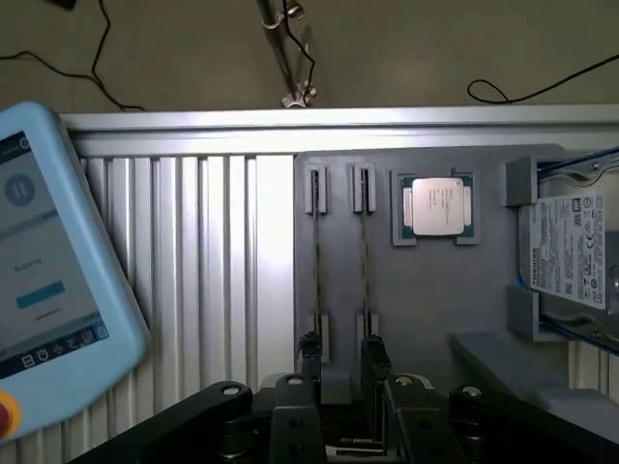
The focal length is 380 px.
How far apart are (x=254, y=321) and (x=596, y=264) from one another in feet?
0.757

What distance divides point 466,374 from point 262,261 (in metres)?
0.180

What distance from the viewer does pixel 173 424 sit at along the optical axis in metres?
0.082

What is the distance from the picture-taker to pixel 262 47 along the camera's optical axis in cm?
117.4

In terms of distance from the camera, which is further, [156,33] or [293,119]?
[156,33]

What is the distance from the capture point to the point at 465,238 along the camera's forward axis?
278 millimetres

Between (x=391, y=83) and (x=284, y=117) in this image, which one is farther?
(x=391, y=83)

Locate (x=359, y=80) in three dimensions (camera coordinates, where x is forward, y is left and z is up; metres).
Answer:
(1.142, -0.152, 0.468)

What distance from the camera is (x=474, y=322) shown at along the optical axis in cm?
28.9

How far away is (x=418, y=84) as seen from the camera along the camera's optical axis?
1138mm

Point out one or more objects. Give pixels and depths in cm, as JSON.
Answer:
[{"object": "square silver processor", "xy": [431, 207], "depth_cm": 27.7}, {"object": "labelled hard drive", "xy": [570, 252], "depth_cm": 21.9}, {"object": "ram", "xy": [364, 260], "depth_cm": 29.0}, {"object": "slatted aluminium table", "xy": [192, 252], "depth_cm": 30.9}]

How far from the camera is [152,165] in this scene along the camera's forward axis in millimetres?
312

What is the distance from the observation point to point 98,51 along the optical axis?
1.199 meters

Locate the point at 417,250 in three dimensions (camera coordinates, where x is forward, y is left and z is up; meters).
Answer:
(0.290, -0.083, -0.011)

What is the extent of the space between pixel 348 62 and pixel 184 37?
522 millimetres

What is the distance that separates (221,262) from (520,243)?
228 mm

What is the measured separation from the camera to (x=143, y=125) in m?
0.307

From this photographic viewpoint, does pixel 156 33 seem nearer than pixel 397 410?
No
